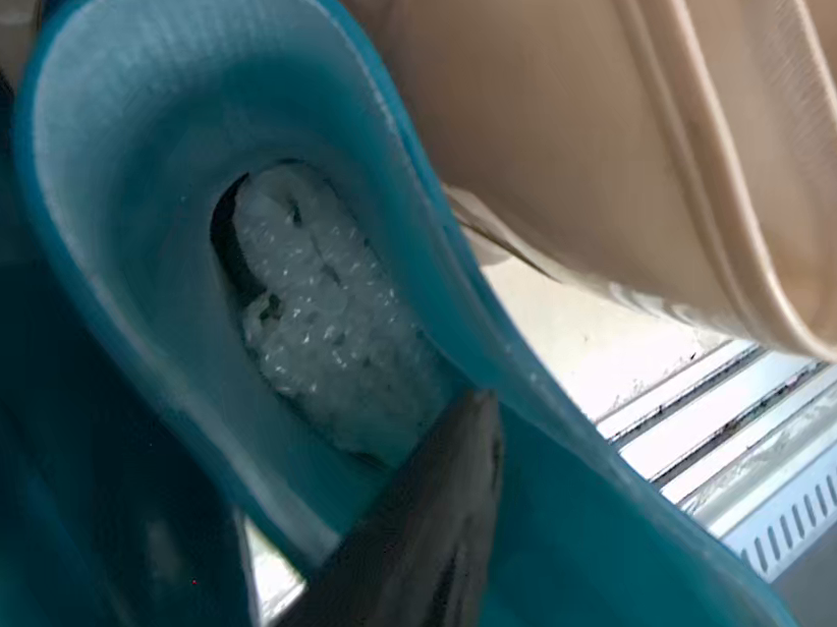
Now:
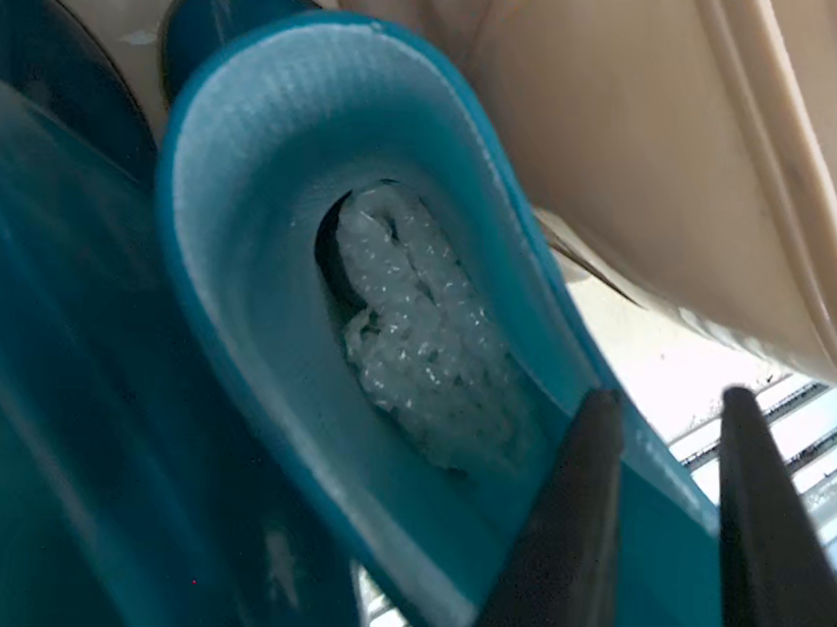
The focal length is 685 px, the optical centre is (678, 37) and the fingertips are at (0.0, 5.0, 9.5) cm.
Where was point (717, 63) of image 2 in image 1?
[621, 24]
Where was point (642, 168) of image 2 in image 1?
[552, 136]
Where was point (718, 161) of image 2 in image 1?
[624, 123]
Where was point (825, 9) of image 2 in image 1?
out of view
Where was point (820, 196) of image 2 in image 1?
[720, 152]
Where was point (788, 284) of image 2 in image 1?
[693, 241]
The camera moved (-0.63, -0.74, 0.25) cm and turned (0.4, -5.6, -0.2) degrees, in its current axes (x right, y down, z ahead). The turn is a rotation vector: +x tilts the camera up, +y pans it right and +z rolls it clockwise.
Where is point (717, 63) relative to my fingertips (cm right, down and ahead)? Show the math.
In image 1: (621, 24)
Lens distortion: small
With the camera's turn undone = (621, 24) rotated by (-0.4, 5.6, 0.2) degrees = (688, 29)
Parallax in y = 29 − 63 = -34 px
Pixels from centre = 29 − 37 = -8 px
Depth = (focal length × move down − pixels from centre × move ahead) ÷ parallax = (685 × (-0.74) − (-8) × 0.25) ÷ (-34) = (-506.9 − (-2)) ÷ (-34) = -504.9 ÷ (-34) = 14.8 cm
Right of the camera = (x − centre x) × depth ÷ focal length = (717 − 678) × 14.8 ÷ 685 = 0.8 cm
Down from the camera = (y − centre y) × depth ÷ focal length = (63 − 37) × 14.8 ÷ 685 = 0.6 cm
Offset = (right, down, depth) − fingertips = (0.8, 0.6, 14.8) − (0.0, 5.0, 9.5) = (0.8, -4.4, 5.3) cm
Would closing now pinch that exact spot? no
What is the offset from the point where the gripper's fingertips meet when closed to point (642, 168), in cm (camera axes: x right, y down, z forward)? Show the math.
In image 1: (552, 136)
Lens distortion: small
With the camera's turn undone = (552, 136) rotated by (-0.4, 5.6, 0.2) degrees = (620, 139)
Parallax in y = 139 − 168 = -29 px
Pixels from centre = 139 − 37 = 102 px
Depth = (focal length × move down − pixels from centre × move ahead) ÷ parallax = (685 × (-0.74) − 102 × 0.25) ÷ (-29) = (-506.9 − 25.5) ÷ (-29) = -532.4 ÷ (-29) = 18.4 cm
Right of the camera ≈ -1.0 cm
Down from the camera ≈ 3.3 cm
Offset = (right, down, depth) − fingertips = (-1.0, 3.3, 18.4) − (0.0, 5.0, 9.5) = (-1.0, -1.7, 8.9) cm
Would closing now pinch that exact spot? no
